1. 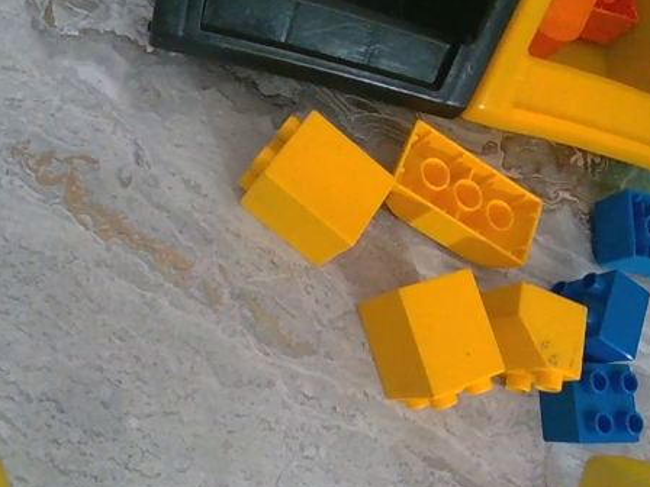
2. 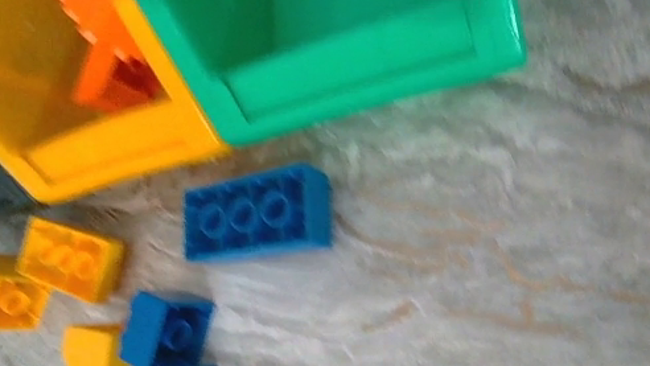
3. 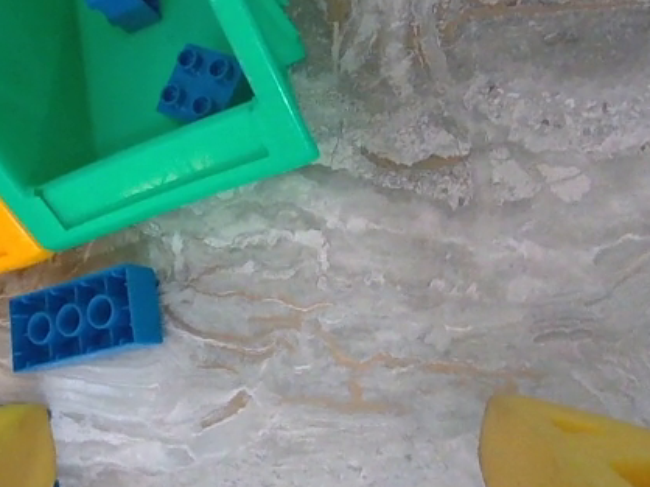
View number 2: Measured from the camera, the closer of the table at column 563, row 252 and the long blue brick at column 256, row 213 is the table.
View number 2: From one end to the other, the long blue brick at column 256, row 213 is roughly 67 millimeters.
